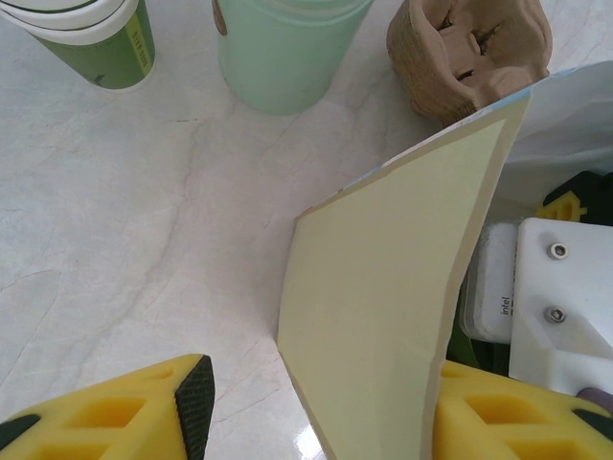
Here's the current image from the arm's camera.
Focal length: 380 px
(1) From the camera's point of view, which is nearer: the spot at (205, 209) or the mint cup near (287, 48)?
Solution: the mint cup near (287, 48)
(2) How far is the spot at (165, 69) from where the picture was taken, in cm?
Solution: 32.4 cm
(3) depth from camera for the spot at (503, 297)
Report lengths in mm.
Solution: 119 mm
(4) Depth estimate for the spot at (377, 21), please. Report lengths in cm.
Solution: 35.9 cm
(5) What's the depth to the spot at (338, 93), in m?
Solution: 0.349 m
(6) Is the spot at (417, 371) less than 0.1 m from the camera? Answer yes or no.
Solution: yes
